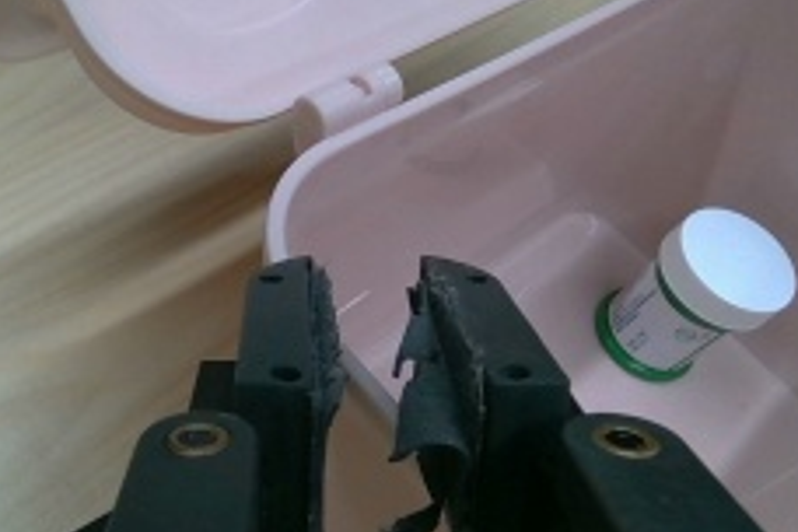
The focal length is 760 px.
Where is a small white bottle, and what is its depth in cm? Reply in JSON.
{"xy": [708, 292], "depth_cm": 23.1}
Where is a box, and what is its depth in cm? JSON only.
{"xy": [771, 89], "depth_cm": 24.3}
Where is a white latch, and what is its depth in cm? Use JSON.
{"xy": [362, 96], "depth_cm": 12.2}
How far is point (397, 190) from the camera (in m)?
0.169
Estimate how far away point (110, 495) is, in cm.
21.5
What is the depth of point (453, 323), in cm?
9.1
